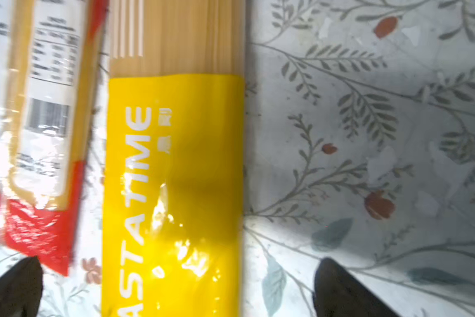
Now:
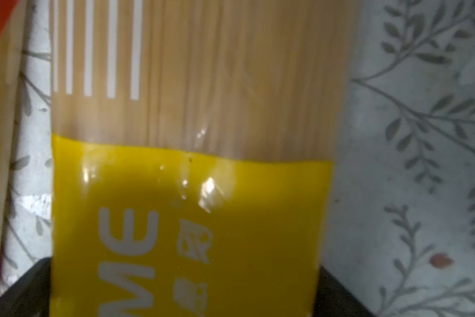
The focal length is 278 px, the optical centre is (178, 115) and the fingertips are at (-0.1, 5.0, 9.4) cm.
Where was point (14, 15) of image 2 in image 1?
[96, 34]
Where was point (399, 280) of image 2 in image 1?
[305, 164]
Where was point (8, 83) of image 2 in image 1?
[93, 67]
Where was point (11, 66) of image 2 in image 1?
[94, 59]
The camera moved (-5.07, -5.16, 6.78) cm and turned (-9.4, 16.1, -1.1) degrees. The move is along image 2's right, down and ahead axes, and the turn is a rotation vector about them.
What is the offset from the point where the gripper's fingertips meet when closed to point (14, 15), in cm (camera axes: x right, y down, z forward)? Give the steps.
Same point in image 1: (96, 34)
Lens distortion: small, but non-square pixels can throw off triangulation
Depth by eye ≈ 8.5 cm
Right of the camera ≈ -5.0 cm
Down from the camera ≈ -2.9 cm
From the fingertips = (right, down, depth) - fingertips = (-5.0, -2.9, 8.5) - (-0.1, 5.0, 9.4) = (-4.9, -7.9, -0.9) cm
Between the fingers? no
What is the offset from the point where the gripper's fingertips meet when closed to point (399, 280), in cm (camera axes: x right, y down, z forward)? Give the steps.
Same point in image 1: (305, 164)
Lens distortion: small
With the camera's turn undone = (305, 164) rotated by (9.4, -16.1, 1.1) degrees = (218, 117)
Disparity in x = 218 - 399 = -181 px
Pixels from centre = 218 - 178 = 40 px
Depth = (focal length · move right - pixels from centre · move ahead) / disparity = (278 · (-5.07) - 40 · 6.78) / (-181) = (-1409.46 - 271.2) / (-181) = -1680.66 / (-181) = 9.3 cm
Right of the camera ≈ 7.4 cm
Down from the camera ≈ 5.2 cm
From the fingertips = (right, down, depth) - fingertips = (7.4, 5.2, 9.3) - (-0.1, 5.0, 9.4) = (7.5, 0.2, -0.1) cm
Between the fingers? no
